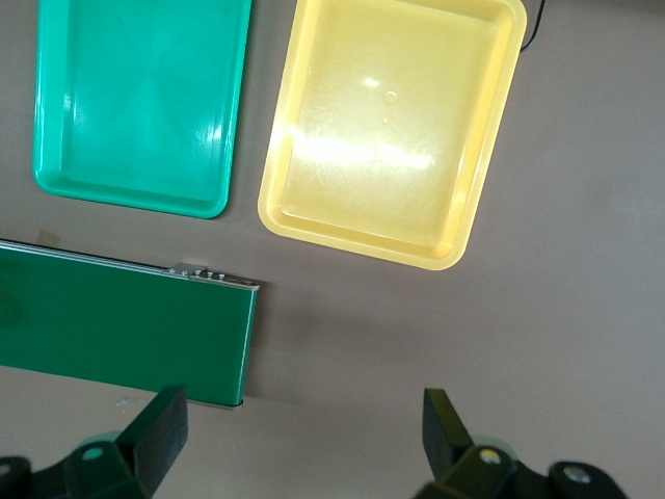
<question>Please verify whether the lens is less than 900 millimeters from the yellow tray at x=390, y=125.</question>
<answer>Yes.</answer>
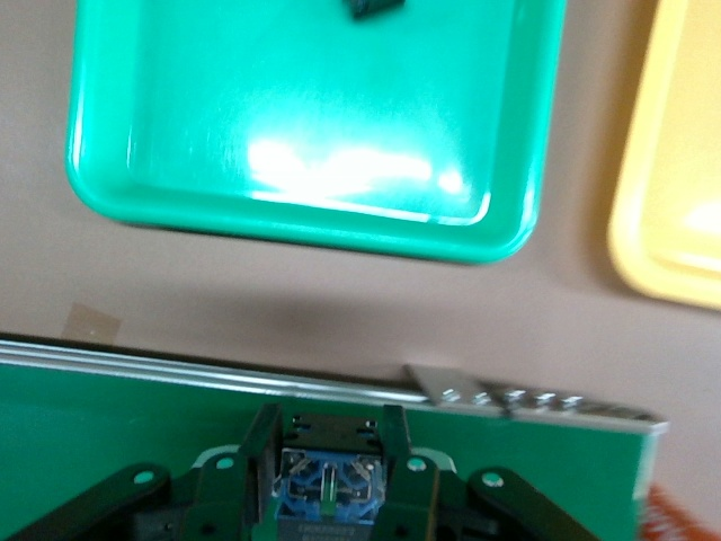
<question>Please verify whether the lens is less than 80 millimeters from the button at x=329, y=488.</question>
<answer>No.</answer>
